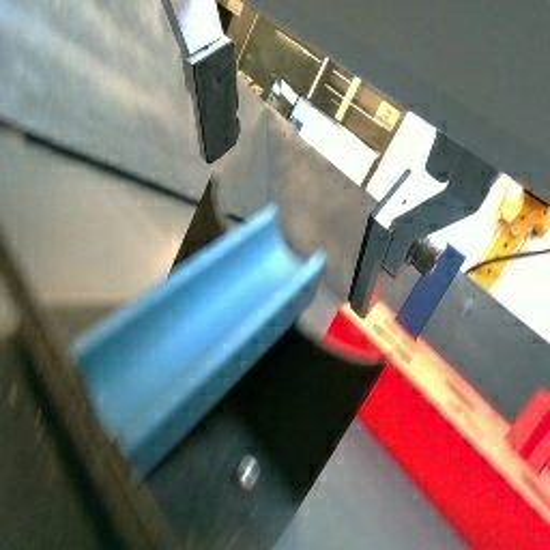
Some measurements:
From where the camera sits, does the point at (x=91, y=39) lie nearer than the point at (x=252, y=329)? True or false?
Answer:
False.
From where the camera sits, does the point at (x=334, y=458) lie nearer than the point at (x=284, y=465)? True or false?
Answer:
False.
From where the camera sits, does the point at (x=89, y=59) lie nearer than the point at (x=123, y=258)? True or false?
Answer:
False.
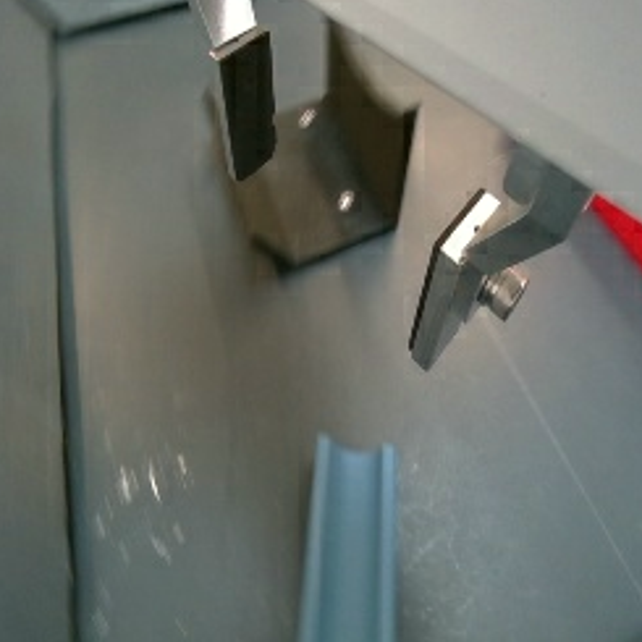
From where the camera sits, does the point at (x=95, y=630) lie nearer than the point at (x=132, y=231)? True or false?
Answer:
True.
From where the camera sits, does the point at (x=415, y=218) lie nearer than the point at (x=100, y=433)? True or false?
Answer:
False.
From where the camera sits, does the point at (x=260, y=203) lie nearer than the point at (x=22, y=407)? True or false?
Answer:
False.
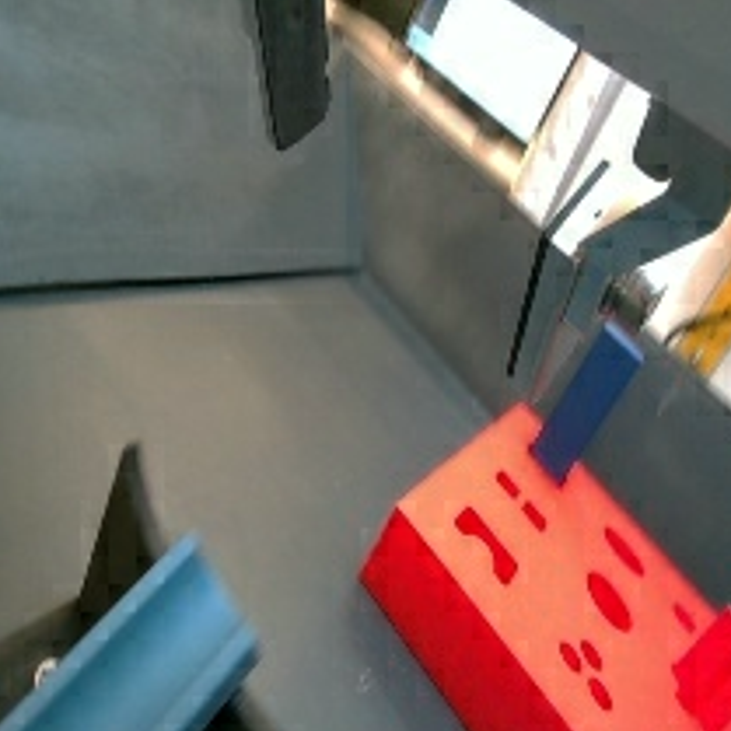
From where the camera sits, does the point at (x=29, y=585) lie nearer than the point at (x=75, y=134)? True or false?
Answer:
True.
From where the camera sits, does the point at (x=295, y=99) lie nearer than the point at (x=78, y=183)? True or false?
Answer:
True.
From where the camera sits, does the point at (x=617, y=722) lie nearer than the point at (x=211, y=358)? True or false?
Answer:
True.
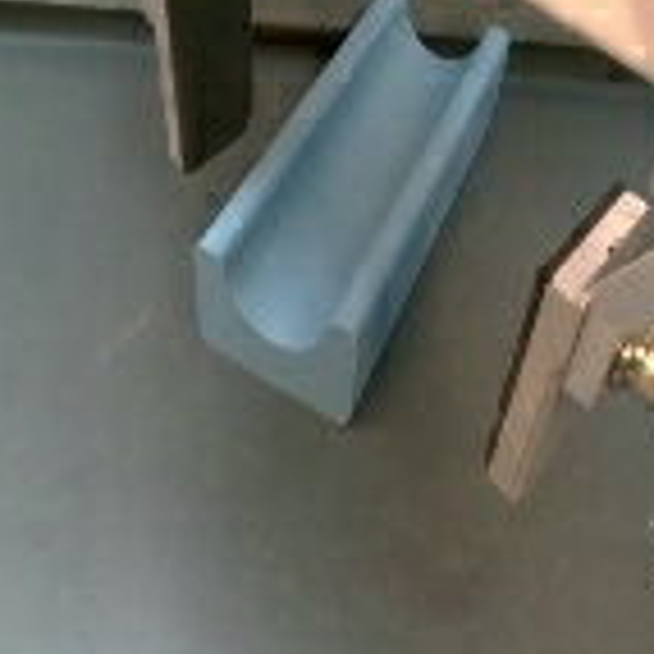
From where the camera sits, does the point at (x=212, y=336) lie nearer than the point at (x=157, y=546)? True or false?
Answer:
False.
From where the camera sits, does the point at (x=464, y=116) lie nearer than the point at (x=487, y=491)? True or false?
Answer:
False.
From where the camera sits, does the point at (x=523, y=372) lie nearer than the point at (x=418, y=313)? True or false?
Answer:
True.
